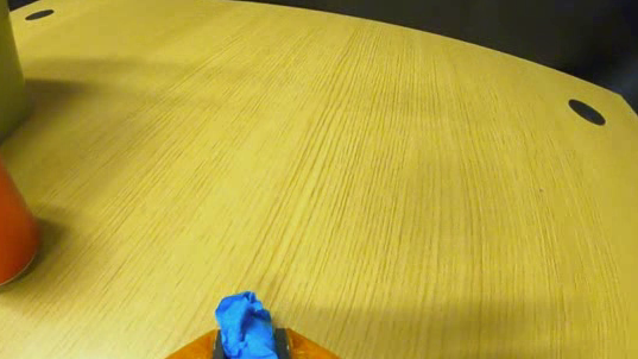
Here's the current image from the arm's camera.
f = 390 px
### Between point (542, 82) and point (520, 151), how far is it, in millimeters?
244 millimeters

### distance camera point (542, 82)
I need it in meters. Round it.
0.46 meters

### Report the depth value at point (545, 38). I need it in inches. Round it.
19 inches

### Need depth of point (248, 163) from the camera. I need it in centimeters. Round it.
25 centimeters

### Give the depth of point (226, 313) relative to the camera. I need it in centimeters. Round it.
13 centimeters

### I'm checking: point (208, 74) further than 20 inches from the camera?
Nope

